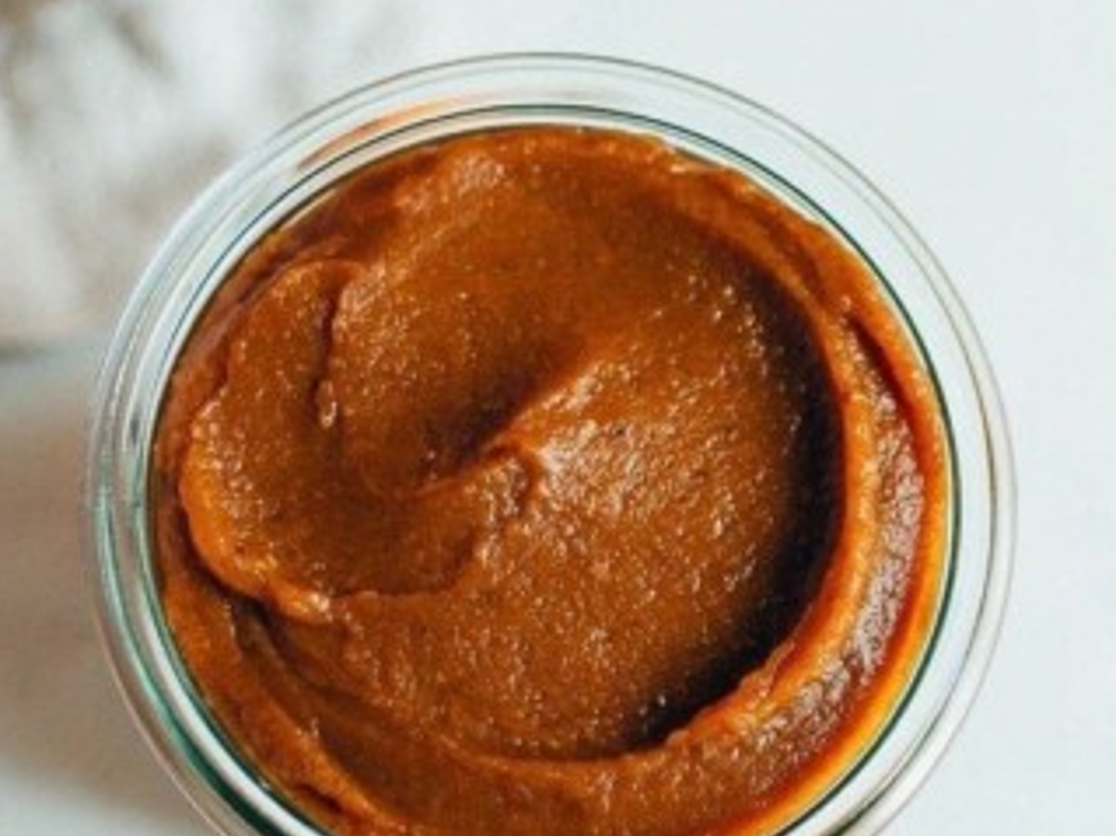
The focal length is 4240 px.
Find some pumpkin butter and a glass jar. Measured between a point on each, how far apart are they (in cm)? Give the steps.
Pumpkin butter: at (547, 512), depth: about 45.0 cm
Glass jar: at (537, 106), depth: about 48.3 cm
Difference across the image: about 4.5 cm
Depth difference = 48.3 - 45.0 = 3.3 cm
Total distance = sqrt(difference across the image^2 + depth difference^2) = sqrt(4.5^2 + 3.3^2) = 5.6 cm
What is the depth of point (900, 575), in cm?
45.7
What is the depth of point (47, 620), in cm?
50.8
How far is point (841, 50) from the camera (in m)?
0.525
